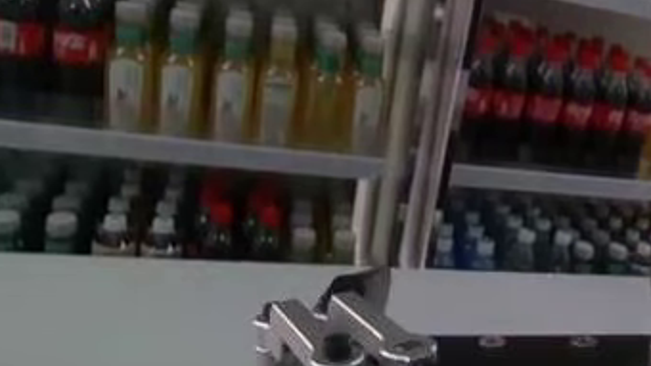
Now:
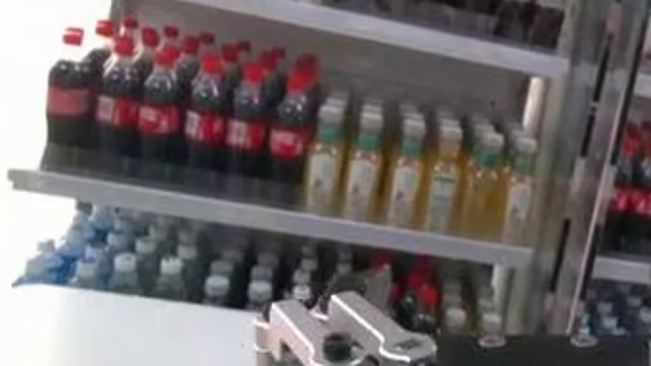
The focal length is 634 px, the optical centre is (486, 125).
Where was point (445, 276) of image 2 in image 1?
[295, 195]
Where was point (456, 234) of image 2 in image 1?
[299, 147]
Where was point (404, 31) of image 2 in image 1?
out of view
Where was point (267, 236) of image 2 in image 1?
[82, 162]
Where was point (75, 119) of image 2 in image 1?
out of view
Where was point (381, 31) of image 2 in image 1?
out of view
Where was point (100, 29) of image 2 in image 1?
out of view
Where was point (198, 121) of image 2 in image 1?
out of view
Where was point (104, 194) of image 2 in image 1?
out of view
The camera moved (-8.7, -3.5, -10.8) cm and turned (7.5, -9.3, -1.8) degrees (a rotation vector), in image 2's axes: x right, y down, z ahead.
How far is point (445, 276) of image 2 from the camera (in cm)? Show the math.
Same point in image 1: (295, 195)
Lens distortion: small
Corrected for the turn = (295, 195) rotated by (-7.5, 9.3, 1.8) degrees = (397, 272)
Disparity in x = 397 − 445 = -48 px
Pixels from centre = 397 − 486 = -89 px
Depth = (focal length × move right − pixels from centre × move ahead) / disparity = (634 × (-8.7) − (-89) × (-10.8)) / (-48) = (-5515.8 − 961.2) / (-48) = -6477 / (-48) = 134.9 cm
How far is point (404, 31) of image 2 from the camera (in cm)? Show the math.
Same point in image 1: out of view, so can't triangulate
Estimated depth ≈ 109.3 cm
